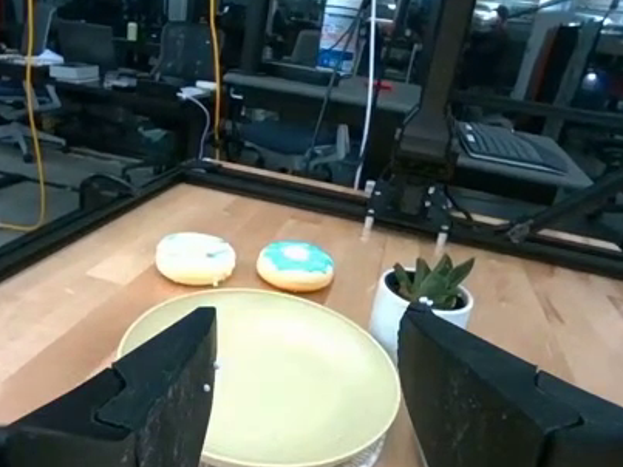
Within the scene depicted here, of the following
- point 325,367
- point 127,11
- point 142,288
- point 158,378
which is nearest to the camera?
point 158,378

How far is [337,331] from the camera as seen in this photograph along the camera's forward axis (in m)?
0.427

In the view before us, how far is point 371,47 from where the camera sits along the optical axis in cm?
105.9

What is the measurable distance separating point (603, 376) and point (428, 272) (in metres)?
0.207

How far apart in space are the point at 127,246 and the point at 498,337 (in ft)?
1.339

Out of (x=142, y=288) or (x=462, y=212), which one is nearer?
(x=142, y=288)

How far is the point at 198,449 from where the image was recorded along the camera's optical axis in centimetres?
8.9

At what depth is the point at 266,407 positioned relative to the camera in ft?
1.148

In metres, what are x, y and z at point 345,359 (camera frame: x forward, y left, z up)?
(0.406, -0.026, -0.102)

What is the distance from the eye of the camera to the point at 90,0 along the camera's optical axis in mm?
3254

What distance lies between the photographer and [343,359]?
407mm

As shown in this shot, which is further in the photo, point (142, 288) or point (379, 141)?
point (379, 141)

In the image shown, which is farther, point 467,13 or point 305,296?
point 467,13

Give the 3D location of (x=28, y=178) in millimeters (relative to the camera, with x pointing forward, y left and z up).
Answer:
(2727, 1623, 316)

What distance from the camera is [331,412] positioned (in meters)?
0.358

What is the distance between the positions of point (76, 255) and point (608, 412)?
1.734 feet

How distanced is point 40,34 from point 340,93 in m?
1.547

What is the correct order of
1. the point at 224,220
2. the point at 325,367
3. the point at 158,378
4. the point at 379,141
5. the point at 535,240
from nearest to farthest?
1. the point at 158,378
2. the point at 325,367
3. the point at 224,220
4. the point at 535,240
5. the point at 379,141

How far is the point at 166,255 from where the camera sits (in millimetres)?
504

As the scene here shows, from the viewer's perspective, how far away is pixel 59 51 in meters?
1.901

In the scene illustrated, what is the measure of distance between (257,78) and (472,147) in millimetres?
502

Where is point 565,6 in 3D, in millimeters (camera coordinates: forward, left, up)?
(2553, -1219, 1096)

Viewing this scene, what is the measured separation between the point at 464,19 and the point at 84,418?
0.661 meters
